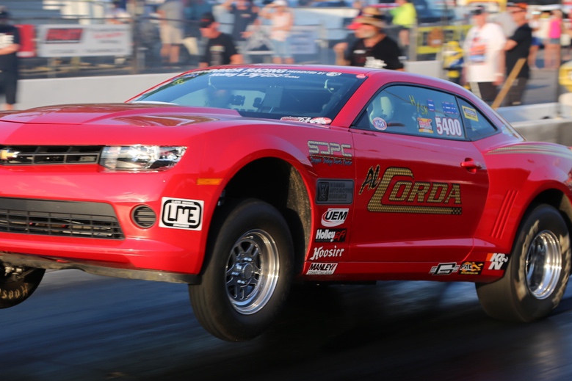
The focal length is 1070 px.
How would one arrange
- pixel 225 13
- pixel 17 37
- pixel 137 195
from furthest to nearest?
pixel 225 13 > pixel 17 37 > pixel 137 195

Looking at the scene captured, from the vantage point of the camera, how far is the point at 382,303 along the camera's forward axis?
25.5 ft

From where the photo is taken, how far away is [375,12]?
44.0ft

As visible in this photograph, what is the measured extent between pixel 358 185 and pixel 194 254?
1209 millimetres

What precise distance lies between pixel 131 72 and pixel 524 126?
7.93 meters

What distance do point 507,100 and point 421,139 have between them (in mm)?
11085

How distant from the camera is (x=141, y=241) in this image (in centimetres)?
513

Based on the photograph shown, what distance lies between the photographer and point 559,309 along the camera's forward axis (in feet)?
25.5

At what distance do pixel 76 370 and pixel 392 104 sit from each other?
243cm

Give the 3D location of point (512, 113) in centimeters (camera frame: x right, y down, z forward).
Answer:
(342, -117, 1653)

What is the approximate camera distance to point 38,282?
21.2 ft

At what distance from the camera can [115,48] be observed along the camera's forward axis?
19617mm

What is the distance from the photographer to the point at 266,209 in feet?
18.0

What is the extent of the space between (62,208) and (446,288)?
4.02 m

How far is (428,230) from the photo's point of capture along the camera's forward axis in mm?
6521

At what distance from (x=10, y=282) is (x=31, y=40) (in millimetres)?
12837

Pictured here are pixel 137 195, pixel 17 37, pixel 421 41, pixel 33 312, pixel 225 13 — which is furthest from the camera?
pixel 421 41

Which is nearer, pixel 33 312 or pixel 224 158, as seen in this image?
pixel 224 158

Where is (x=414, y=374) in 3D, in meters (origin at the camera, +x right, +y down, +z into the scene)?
(0.70, 1.01, 5.93)

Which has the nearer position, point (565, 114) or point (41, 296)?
point (41, 296)

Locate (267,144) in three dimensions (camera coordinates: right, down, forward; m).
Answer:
(-0.09, -0.24, 5.49)

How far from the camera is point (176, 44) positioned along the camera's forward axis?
2017 cm

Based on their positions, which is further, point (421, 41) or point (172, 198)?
point (421, 41)
